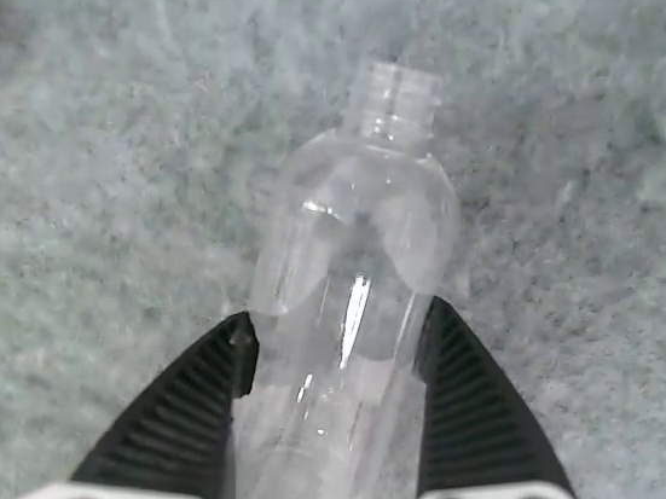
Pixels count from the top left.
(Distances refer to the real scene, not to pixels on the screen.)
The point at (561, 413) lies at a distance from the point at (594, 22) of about 11 cm.
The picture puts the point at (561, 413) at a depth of 17 cm.
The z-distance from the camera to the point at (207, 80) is 13 cm.
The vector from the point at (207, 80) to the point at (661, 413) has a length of 16 cm.
